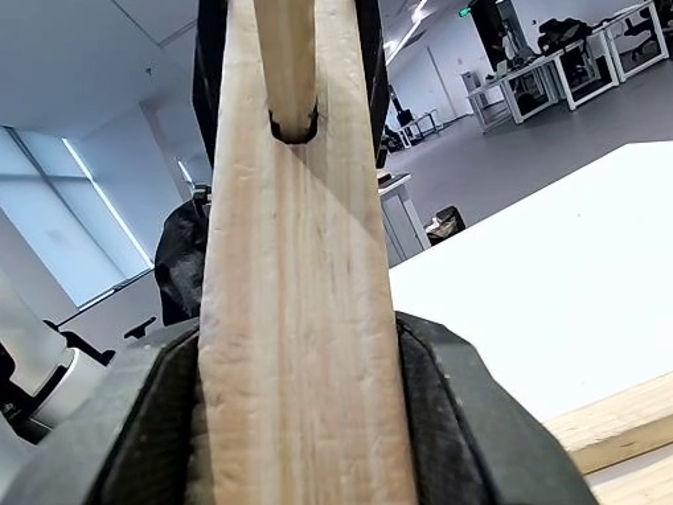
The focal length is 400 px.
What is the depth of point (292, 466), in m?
0.074
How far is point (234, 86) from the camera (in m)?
0.103
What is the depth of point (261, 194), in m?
0.094
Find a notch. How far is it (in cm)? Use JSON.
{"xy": [284, 126], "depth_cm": 9.4}
